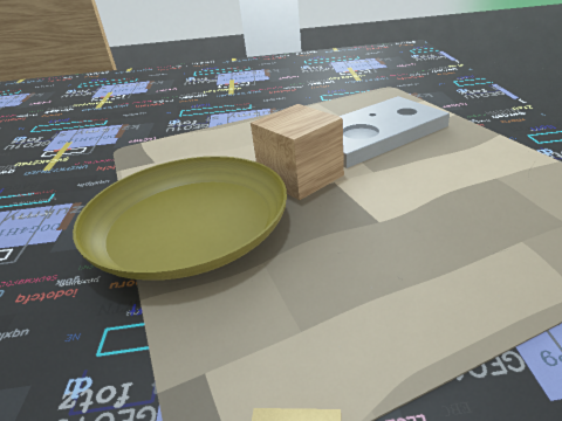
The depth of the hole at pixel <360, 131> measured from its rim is 0.4 cm.
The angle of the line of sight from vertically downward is 57°.
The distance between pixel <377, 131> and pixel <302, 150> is 10.9 cm.
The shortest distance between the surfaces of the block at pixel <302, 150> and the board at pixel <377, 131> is 1.0 cm.
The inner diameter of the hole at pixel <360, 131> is 3.2 cm.
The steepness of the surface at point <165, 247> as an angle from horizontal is 0°.
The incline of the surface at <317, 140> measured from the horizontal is 90°.
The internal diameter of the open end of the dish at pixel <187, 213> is 12.9 cm.
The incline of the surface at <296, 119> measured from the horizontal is 0°.
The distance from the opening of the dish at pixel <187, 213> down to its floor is 1.5 cm.
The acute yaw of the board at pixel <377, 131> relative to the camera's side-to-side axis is 32°.
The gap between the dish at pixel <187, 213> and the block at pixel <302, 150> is 0.4 cm.
